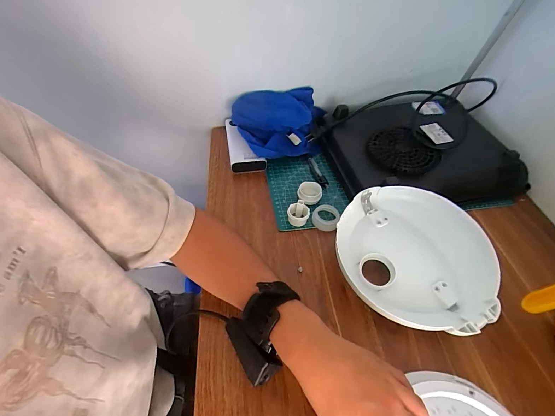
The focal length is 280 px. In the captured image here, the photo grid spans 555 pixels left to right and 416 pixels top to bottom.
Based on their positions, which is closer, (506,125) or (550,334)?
(550,334)

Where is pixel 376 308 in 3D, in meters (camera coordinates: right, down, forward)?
(0.119, 0.121, 0.339)

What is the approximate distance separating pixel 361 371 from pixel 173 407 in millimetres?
301

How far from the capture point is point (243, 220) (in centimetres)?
46.5

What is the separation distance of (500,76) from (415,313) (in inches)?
20.73

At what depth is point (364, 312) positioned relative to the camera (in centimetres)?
36.9

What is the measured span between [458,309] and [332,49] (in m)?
0.474

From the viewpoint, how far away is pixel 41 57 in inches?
28.31

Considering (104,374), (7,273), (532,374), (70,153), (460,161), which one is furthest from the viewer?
(460,161)

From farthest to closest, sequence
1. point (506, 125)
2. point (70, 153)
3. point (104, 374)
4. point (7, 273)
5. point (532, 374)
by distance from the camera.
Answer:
1. point (506, 125)
2. point (532, 374)
3. point (104, 374)
4. point (70, 153)
5. point (7, 273)

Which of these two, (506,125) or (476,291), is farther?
(506,125)

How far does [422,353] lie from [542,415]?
133mm

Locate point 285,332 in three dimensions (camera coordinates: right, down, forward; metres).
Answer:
(0.008, 0.114, 0.257)

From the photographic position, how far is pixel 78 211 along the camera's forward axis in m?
0.253

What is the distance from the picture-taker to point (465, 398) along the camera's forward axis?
11.93 inches

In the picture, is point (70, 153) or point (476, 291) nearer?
point (70, 153)

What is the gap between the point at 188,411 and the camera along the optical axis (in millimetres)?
427

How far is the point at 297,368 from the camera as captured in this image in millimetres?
249

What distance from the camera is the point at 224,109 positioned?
2.029ft

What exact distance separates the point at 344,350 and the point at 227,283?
0.438ft

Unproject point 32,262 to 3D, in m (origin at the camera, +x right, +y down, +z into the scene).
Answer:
(-0.192, 0.042, 0.219)

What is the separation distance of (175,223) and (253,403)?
0.213 m

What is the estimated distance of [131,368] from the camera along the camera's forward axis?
310 mm
